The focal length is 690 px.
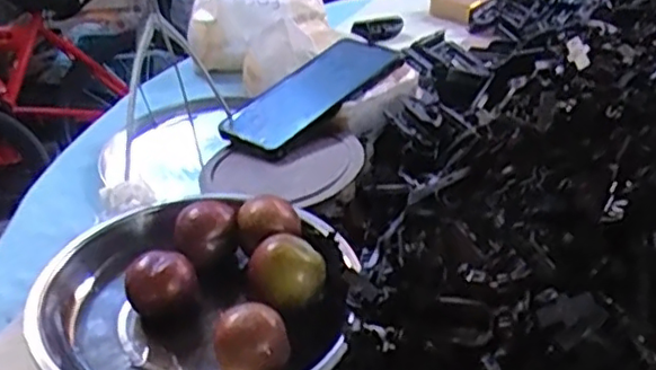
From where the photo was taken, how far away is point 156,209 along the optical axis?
0.485m

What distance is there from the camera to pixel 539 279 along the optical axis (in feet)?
1.120

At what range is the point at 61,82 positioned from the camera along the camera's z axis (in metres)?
2.161

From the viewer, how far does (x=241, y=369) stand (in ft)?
1.196

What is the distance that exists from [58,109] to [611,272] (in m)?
1.865

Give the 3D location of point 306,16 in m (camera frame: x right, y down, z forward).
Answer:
(-0.024, -0.181, 0.741)

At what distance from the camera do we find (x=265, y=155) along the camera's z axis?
22.17 inches

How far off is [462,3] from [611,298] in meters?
0.618

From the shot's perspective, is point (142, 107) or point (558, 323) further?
point (142, 107)

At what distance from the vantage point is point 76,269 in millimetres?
438

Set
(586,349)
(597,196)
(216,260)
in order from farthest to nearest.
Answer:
(216,260) → (597,196) → (586,349)

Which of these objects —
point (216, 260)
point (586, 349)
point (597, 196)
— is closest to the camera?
point (586, 349)

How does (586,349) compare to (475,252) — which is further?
(475,252)

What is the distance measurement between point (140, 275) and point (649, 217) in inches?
11.00

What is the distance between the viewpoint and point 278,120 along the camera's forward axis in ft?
1.952

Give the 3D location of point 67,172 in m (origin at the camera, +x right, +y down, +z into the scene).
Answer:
(-0.216, -0.011, 0.570)

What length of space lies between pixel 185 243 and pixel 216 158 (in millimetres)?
158

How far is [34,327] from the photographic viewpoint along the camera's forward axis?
0.401 meters

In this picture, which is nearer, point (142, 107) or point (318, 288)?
point (318, 288)

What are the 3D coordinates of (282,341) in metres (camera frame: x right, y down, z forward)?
(-0.025, 0.085, 0.373)

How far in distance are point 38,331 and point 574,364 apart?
0.292 metres

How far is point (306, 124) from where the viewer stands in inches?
22.87

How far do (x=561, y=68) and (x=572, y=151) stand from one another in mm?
90
